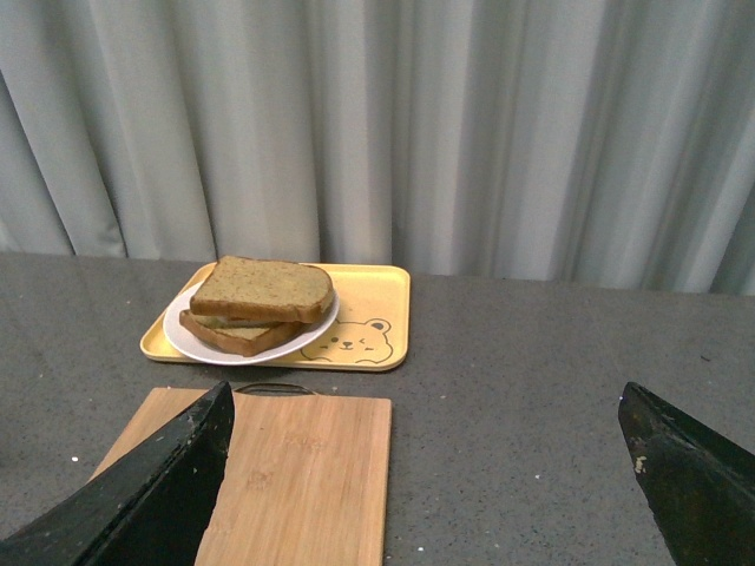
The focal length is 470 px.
[request] how far do I still have to push forward to be even with the cutting board at column 304, row 484
In inches, please.
[reply] 6.5
[request] lateral offset of the cutting board at column 304, row 484 from the gripper fingers, in inches? Count right as positive.
[reply] -2.6
[request] In the end effector frame, what up/down move lines me up with the cutting board at column 304, row 484, in inches? Count down as positive.
[reply] +9.8
